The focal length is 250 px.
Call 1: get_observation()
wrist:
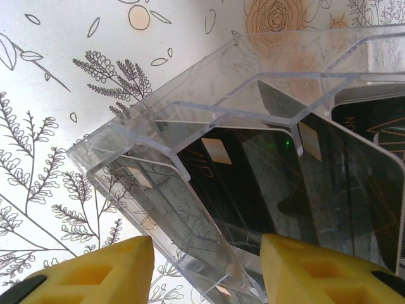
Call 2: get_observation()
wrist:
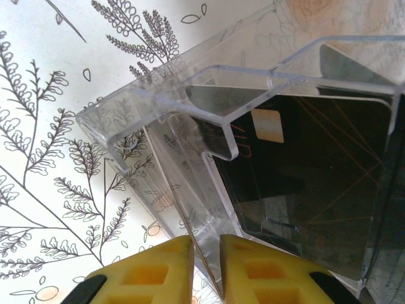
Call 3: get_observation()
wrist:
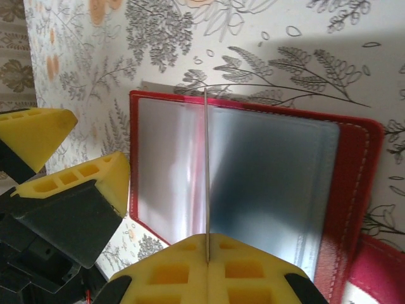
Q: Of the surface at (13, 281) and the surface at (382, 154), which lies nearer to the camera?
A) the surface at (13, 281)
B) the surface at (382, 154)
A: B
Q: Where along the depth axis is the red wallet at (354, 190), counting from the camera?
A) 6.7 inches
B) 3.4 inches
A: B
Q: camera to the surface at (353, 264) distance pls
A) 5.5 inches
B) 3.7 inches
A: B
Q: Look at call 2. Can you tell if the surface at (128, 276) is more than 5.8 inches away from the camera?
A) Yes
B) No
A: B
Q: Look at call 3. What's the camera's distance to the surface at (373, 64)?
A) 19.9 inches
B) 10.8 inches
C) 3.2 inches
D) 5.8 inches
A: C
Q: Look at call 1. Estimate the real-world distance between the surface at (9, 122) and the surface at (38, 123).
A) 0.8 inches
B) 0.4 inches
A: B
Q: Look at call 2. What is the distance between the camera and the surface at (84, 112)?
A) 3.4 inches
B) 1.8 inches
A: A
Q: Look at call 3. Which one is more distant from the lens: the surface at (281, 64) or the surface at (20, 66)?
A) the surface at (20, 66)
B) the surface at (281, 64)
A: A
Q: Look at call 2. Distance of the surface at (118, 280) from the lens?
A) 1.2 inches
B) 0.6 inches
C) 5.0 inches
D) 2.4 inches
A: D
